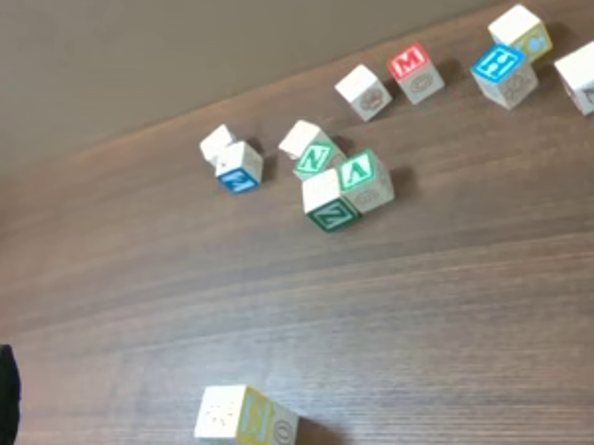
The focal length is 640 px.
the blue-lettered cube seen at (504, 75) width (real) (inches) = 1.5
